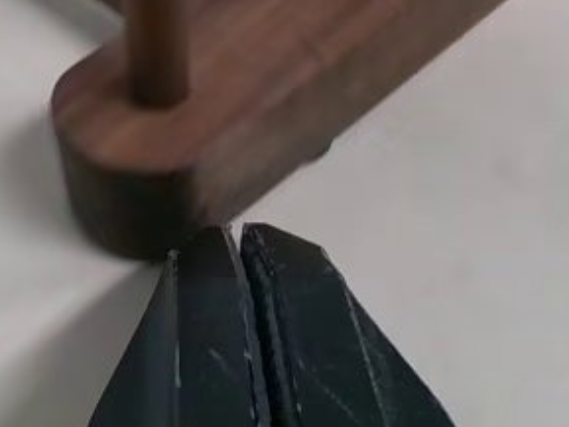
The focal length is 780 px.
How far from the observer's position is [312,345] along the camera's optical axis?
7.1 centimetres

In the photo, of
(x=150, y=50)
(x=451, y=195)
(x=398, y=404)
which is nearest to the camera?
(x=398, y=404)

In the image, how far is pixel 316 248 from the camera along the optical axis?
0.09 meters

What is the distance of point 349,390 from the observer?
0.222ft

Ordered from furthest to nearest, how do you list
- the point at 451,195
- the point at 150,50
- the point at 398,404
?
the point at 451,195, the point at 150,50, the point at 398,404

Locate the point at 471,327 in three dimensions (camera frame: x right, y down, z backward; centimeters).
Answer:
(2.4, 1.5, -10.6)

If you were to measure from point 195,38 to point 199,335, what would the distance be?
47 mm

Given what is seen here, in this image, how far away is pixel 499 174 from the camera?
121 mm

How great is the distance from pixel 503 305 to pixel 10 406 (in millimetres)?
65

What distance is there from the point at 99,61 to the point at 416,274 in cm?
5.1

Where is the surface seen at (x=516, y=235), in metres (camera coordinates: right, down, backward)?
(0.032, 0.003, -0.115)

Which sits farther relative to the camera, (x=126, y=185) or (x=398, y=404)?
(x=126, y=185)

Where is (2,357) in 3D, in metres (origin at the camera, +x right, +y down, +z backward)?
(-0.035, 0.018, -0.095)

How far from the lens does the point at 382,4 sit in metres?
0.11

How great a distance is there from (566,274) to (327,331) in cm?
5.1

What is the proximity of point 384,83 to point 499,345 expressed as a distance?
4.3 centimetres

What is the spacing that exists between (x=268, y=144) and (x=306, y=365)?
4.1 cm

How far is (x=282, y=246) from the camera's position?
0.09m

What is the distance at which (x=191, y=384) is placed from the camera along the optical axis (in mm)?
67

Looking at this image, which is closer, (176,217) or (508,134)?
(176,217)

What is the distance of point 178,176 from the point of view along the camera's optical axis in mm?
91

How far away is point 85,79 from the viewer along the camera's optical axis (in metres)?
0.10

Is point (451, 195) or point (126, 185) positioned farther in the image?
point (451, 195)
